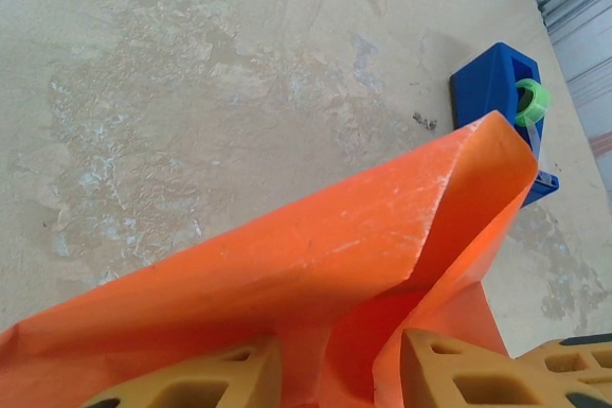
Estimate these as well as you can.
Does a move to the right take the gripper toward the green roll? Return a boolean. true
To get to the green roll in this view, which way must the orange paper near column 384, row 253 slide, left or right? right
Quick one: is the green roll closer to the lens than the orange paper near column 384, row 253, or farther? farther
